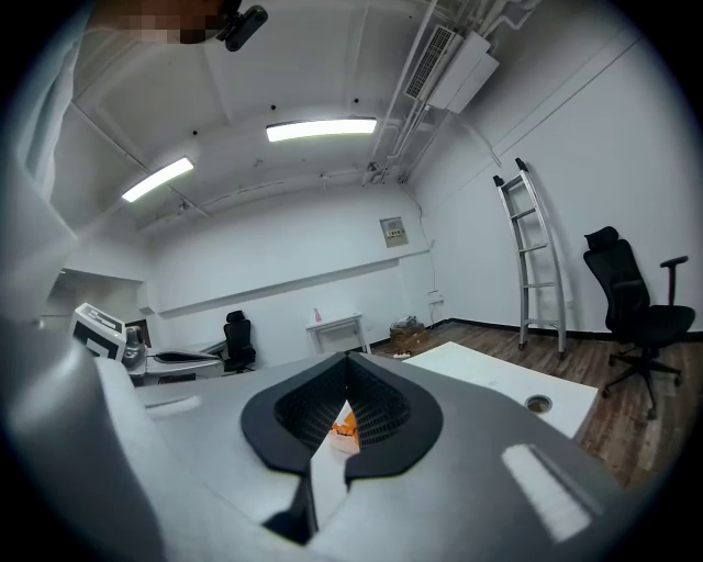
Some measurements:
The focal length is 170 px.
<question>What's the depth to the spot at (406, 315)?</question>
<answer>roughly 2513 millimetres</answer>
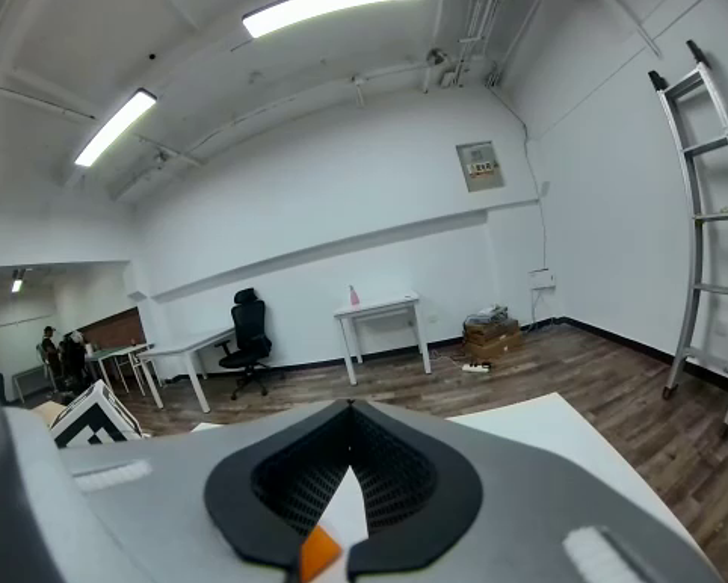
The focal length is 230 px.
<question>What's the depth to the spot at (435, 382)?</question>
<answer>roughly 1657 millimetres</answer>
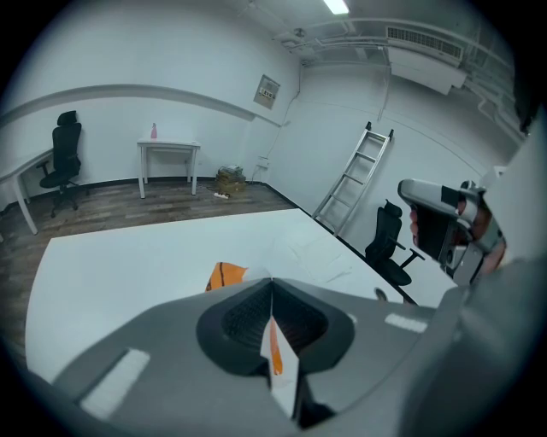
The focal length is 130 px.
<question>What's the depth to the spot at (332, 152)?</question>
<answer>roughly 1681 millimetres</answer>
